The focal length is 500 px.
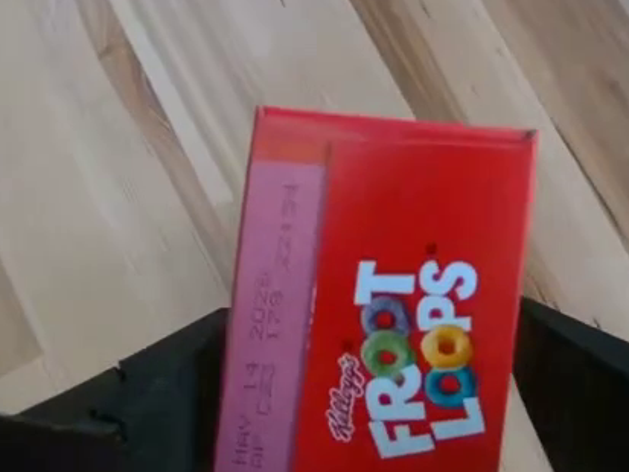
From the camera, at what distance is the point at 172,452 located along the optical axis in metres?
0.07

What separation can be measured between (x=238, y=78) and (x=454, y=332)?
16.2cm

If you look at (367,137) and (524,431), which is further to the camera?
(524,431)

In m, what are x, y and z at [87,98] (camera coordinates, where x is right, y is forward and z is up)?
(-0.097, 0.213, 0.059)

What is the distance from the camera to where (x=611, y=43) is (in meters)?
0.18

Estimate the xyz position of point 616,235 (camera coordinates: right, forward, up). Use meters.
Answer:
(0.113, 0.181, 0.000)

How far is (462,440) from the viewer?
0.238ft

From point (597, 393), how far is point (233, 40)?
18.4 centimetres

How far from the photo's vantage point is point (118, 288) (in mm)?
208

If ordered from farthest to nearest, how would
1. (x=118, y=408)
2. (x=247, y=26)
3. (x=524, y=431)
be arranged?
1. (x=247, y=26)
2. (x=524, y=431)
3. (x=118, y=408)

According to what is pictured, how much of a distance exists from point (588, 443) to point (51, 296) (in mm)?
207

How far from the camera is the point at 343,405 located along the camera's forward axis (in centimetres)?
7.4

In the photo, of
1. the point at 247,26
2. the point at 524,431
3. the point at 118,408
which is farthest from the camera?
the point at 247,26

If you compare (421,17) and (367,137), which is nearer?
(367,137)

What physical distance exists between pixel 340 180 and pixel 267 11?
155 mm

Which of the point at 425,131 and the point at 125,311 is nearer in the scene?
the point at 425,131

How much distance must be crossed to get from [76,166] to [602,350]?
206 mm

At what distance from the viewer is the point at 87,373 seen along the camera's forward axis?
0.686 feet

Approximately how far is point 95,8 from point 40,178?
0.253ft

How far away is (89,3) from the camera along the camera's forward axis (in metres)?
0.21

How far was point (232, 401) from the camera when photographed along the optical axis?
7.7cm

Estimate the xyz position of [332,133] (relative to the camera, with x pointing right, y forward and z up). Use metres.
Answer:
(0.003, 0.075, 0.016)

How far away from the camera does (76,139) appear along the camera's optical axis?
8.40 inches
